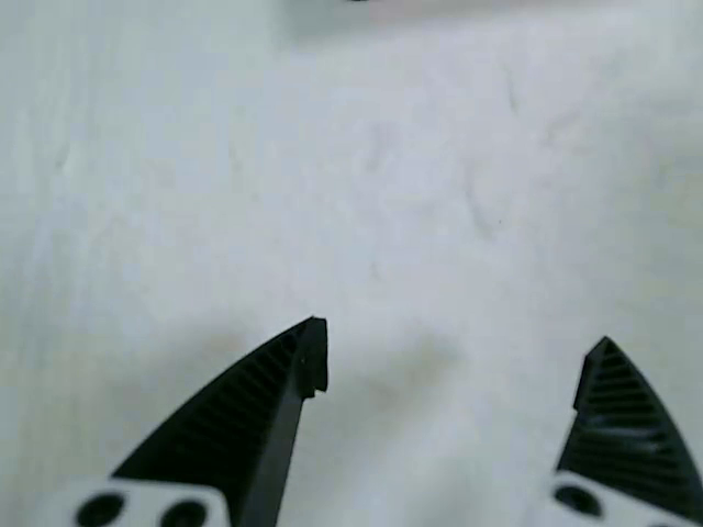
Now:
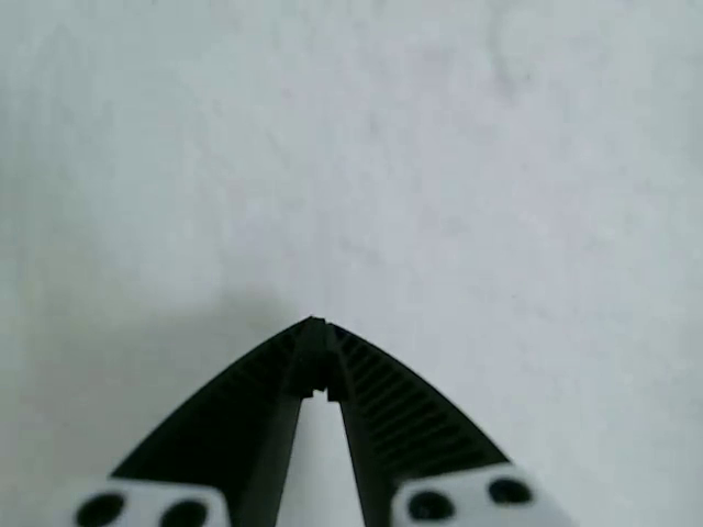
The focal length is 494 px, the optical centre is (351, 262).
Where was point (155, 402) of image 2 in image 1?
out of view
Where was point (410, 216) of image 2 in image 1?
[417, 352]
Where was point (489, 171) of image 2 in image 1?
[483, 305]
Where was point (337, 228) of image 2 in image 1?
[353, 368]
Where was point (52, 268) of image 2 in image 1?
[102, 425]
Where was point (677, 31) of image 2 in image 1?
[631, 171]
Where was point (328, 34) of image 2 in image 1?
[334, 204]
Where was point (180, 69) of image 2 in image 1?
[213, 243]
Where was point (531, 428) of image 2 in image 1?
out of view
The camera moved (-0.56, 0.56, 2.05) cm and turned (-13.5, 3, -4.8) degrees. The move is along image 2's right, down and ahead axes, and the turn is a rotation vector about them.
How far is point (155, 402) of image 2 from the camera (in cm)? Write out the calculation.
Same point in image 1: out of view, so can't triangulate
Depth: about 14.5 cm
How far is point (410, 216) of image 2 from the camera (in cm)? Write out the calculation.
Same point in image 1: (417, 352)
Lens distortion: small
Without the rotation = (417, 352) rotated by (13.5, -3, 4.8) degrees = (387, 239)
Shift in x = 387 - 410 = -23 px
Pixels from centre = 387 - 351 = 36 px
Depth = (focal length * move right - pixels from centre * move ahead) / shift = (494 * (-0.56) - 36 * 2.05) / (-23) = (-276.64 - 73.8) / (-23) = -350.44 / (-23) = 15.2 cm
